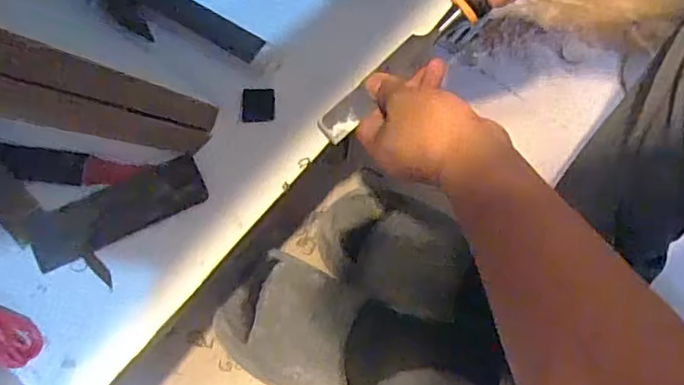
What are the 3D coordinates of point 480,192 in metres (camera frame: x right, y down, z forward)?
(0.086, 0.000, 0.370)

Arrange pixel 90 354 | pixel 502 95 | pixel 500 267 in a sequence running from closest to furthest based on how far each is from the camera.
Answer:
pixel 500 267 → pixel 90 354 → pixel 502 95

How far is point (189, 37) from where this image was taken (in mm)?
509

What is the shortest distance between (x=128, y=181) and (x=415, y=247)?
0.260 metres

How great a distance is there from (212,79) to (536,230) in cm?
29.7

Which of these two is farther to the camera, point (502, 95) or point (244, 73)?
point (502, 95)

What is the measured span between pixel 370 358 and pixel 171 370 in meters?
0.200

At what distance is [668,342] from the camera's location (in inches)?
10.96

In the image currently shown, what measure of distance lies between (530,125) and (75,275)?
0.509 meters

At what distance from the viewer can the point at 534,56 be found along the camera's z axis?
0.733m

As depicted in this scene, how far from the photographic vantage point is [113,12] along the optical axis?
0.522 m

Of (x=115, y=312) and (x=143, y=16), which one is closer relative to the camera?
(x=115, y=312)

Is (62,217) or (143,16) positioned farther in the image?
(143,16)

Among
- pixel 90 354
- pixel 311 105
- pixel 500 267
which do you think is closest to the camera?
pixel 500 267

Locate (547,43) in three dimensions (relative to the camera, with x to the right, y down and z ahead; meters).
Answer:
(0.255, -0.186, 0.739)

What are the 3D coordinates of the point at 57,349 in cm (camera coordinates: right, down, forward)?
(-20.4, 11.2, 42.6)

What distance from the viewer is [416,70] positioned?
468 millimetres

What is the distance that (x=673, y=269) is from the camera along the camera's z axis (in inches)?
27.31

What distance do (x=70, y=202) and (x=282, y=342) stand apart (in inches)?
8.42

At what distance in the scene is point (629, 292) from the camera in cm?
30.5

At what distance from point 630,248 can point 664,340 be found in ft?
0.830

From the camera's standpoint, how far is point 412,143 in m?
0.401

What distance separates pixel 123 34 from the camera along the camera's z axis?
0.517 meters
